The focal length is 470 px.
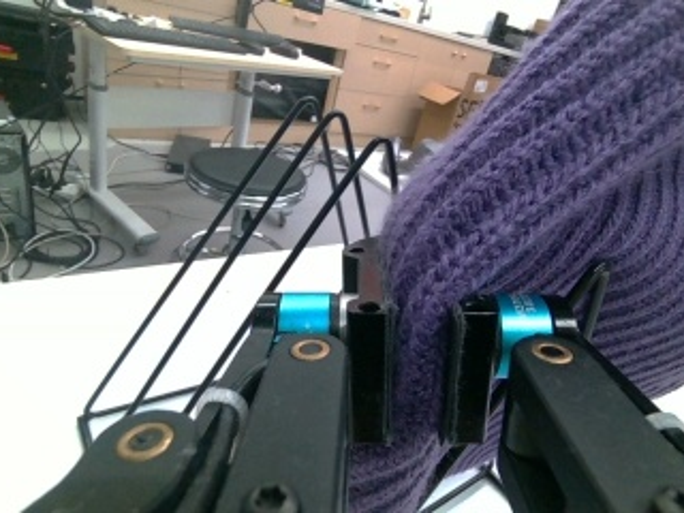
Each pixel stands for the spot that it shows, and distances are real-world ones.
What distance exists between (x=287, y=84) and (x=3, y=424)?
2.811 meters

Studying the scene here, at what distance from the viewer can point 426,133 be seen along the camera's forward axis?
3284 mm

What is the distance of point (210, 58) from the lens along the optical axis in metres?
1.327

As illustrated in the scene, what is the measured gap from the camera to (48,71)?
223.1 centimetres

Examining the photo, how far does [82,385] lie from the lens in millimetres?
267

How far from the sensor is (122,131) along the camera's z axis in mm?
2393

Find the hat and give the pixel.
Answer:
[629,201]

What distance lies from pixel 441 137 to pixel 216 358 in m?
3.134

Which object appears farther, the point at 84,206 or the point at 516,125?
the point at 84,206

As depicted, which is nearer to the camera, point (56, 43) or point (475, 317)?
point (475, 317)

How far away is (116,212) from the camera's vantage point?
1623 mm

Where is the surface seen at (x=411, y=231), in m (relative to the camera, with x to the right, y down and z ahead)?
(0.013, -0.005, 0.085)

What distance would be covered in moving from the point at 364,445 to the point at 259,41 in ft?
6.077

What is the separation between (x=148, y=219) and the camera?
5.823 ft

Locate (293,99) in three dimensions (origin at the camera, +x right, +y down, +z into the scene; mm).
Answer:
(-296, -974, 2881)

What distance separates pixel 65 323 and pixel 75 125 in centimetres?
252.0

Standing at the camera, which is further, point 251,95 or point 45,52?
point 45,52

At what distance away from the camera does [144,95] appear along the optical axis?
1705 mm
